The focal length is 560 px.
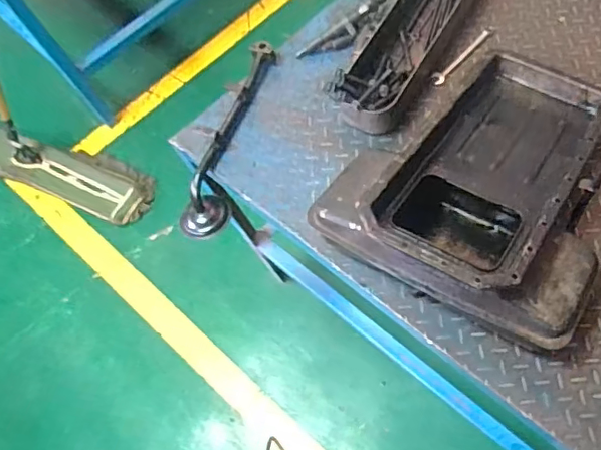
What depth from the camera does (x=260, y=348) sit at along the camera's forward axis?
61.54 inches

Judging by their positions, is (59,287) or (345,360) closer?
(345,360)

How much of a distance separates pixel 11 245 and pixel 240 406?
0.845m

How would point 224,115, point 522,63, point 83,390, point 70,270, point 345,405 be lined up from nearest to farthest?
point 522,63 → point 224,115 → point 345,405 → point 83,390 → point 70,270

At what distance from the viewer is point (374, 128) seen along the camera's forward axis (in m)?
0.996

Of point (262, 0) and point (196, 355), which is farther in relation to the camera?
point (262, 0)

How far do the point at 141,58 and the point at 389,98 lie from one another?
1152 millimetres

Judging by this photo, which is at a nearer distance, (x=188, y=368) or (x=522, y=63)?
(x=522, y=63)

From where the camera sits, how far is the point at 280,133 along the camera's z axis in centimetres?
105.3

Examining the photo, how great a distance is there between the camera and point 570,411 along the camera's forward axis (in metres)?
0.738

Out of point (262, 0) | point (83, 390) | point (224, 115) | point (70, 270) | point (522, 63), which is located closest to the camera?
point (522, 63)

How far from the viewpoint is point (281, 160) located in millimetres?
1028

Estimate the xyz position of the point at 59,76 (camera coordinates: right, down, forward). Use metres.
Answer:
(-0.645, -0.403, 1.761)

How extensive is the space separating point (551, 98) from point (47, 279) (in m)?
1.450

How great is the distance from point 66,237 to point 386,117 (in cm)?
123.7

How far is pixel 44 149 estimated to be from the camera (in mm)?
1839

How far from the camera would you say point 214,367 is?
1.560 m

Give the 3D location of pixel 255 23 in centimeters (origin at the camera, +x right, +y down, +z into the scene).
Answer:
(-12.7, -66.1, 198.6)

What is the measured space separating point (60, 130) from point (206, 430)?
0.988 metres

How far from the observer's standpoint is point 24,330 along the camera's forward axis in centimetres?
168.5

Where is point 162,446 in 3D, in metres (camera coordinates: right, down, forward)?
(-0.336, 0.563, 1.462)

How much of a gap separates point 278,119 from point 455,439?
2.884 ft

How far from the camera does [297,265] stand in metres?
1.401
